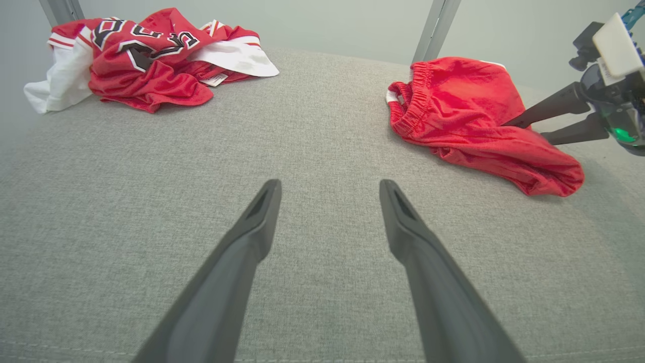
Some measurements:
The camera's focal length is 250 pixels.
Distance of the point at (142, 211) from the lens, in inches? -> Estimated at 6.9 inches.
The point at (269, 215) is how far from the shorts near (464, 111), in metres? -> Roughly 0.219 metres.
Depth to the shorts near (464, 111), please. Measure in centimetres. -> Looks like 22.8 centimetres.
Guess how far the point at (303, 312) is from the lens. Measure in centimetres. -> I'd say 15.4 centimetres.
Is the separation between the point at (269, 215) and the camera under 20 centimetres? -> Yes
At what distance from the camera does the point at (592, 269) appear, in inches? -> Approximately 7.6 inches.
